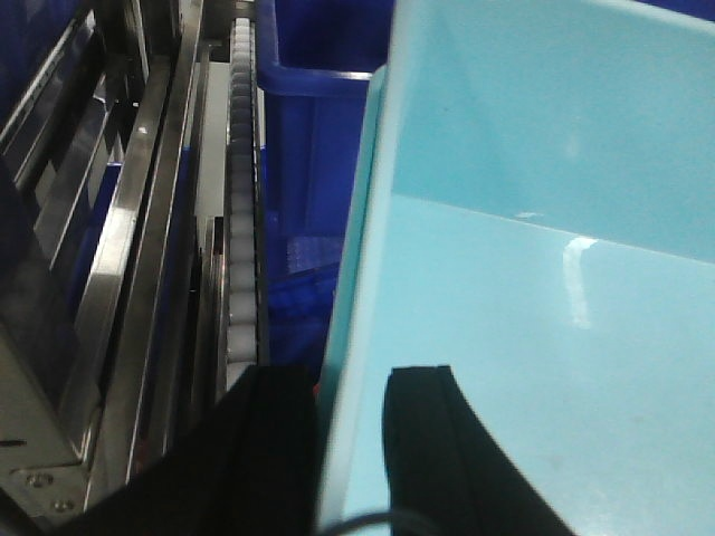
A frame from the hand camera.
<question>Where in the image do you see a can, and how far from the camera (in centimeters)? Write 'None' for anything that's not in the picture.</question>
<answer>None</answer>
<question>How far apart are the surface at (x=114, y=518) and the surface at (x=449, y=91) in real space, point to point? Measure in centimeters.</question>
<answer>20.5</answer>
<question>Compute the depth of the surface at (x=212, y=471) in camera coordinates. Measure in centimeters.</question>
<answer>7.6</answer>
<question>Point to a pale light-blue bin. Write 'None' for anything that's not in the picture.</question>
<answer>(x=536, y=280)</answer>
